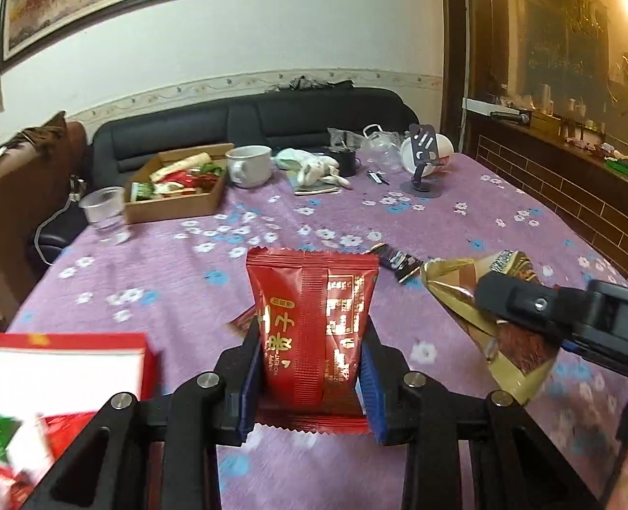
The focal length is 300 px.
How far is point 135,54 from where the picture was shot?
1.197 m

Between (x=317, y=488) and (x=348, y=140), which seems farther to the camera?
(x=348, y=140)

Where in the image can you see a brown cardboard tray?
[176,184]

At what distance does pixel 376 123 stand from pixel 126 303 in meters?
1.541

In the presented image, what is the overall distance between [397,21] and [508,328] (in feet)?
6.580

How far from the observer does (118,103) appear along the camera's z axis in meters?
1.328

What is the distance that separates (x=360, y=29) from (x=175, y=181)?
1.575 meters

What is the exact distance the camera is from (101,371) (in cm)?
20.2

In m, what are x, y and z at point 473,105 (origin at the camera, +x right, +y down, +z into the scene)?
(0.786, -0.724, 1.173)

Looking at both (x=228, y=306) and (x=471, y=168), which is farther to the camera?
(x=471, y=168)

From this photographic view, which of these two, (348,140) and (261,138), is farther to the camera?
(261,138)

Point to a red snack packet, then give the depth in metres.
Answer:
(313, 341), 0.102 metres

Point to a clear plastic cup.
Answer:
(103, 208)

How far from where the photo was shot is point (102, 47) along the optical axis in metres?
1.096

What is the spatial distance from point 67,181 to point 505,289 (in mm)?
1779

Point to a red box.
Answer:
(50, 409)

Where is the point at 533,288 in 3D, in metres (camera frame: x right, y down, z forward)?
(0.092, 0.015, 0.099)

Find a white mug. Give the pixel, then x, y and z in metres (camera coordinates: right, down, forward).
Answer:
(251, 165), at (-0.114, -0.163, 0.514)

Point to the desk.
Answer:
(494, 220)

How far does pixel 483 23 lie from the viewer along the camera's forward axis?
989 mm

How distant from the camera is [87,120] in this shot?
131.2 cm

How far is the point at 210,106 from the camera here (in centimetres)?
135.8

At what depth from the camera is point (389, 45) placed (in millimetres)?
1470
